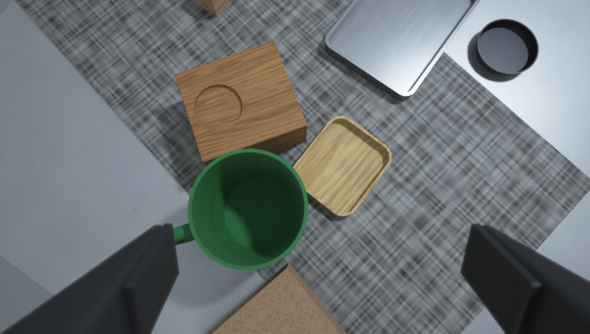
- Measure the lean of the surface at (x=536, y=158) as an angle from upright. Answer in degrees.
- 90°
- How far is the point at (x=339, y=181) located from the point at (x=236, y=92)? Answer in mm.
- 124 mm
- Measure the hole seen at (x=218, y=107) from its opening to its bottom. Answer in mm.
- 3 mm
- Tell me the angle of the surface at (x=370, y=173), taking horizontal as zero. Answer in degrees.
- 0°
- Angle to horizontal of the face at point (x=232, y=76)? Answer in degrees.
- 0°
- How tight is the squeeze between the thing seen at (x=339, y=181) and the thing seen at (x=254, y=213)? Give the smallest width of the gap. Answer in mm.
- 6 mm
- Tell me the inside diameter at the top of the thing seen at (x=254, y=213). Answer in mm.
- 79 mm
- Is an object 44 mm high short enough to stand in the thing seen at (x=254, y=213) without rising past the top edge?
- yes
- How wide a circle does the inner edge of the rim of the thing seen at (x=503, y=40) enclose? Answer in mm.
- 58 mm
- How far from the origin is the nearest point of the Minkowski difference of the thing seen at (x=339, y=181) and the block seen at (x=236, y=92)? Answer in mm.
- 7 mm
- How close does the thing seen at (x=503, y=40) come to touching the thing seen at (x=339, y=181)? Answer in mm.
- 132 mm
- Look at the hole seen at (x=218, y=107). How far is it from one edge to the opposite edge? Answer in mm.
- 42 mm
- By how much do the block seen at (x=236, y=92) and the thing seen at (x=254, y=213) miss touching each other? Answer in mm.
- 10 mm
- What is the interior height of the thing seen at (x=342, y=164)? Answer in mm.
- 8 mm
